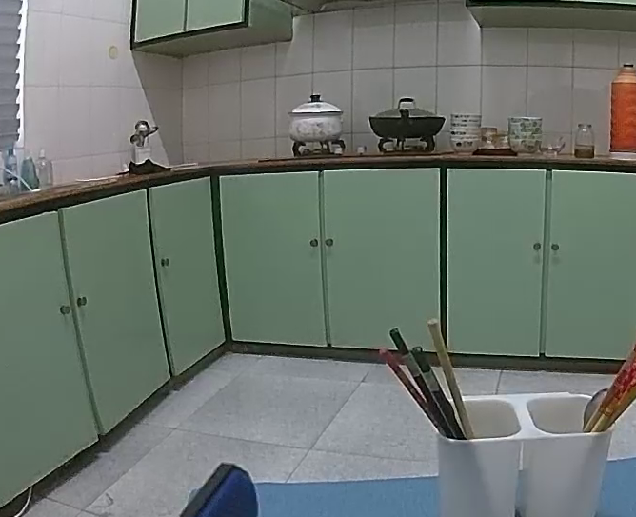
Input: Kindly provide the distance between the surface at (422, 340) and the white two-compartment utensil holder seen at (524, 484). In m, please. Tell me briefly.
Output: Looks like 1.71 meters.
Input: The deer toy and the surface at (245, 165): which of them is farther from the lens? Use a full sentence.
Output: I can't tell, because I don't see any deer toy.
